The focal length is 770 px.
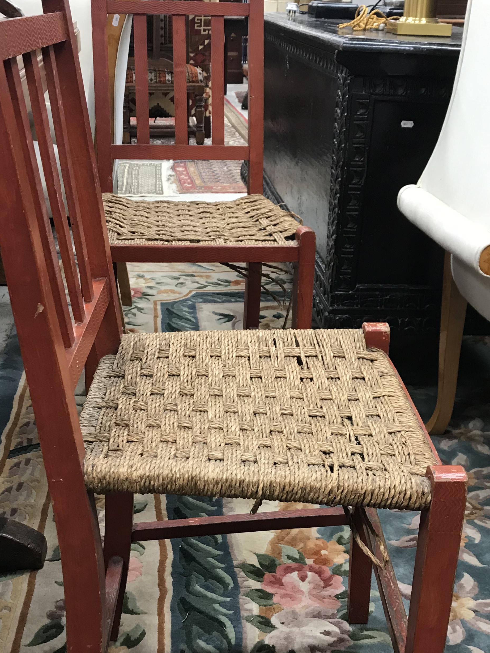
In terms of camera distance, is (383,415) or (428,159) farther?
(428,159)

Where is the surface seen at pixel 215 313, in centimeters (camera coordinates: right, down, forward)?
(-9, -4, 241)

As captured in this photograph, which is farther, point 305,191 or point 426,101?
point 305,191

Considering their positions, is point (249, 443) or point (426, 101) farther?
point (426, 101)

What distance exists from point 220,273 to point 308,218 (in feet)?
2.13

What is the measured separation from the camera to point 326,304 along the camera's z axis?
1.92 m

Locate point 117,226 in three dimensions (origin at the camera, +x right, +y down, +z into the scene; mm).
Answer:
(-259, -202, 1584)

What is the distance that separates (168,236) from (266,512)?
0.60 m

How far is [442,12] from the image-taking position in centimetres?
301

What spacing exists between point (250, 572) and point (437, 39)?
4.28 feet

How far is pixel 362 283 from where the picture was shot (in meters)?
1.89

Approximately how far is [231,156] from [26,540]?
3.25ft

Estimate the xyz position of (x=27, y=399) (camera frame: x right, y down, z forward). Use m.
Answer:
(-0.54, 0.18, 1.90)

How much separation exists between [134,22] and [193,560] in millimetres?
1210

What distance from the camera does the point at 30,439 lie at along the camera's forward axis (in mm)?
1717

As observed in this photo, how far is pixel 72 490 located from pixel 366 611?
65 cm

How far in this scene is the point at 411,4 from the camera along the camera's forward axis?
1.95 metres

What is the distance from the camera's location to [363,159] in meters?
1.77

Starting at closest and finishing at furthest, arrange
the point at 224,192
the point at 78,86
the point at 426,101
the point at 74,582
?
the point at 74,582
the point at 78,86
the point at 426,101
the point at 224,192

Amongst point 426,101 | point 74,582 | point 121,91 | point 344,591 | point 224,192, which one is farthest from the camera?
point 121,91

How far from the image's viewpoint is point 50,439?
0.74 metres

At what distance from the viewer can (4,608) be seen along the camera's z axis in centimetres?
122

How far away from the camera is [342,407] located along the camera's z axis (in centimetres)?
91
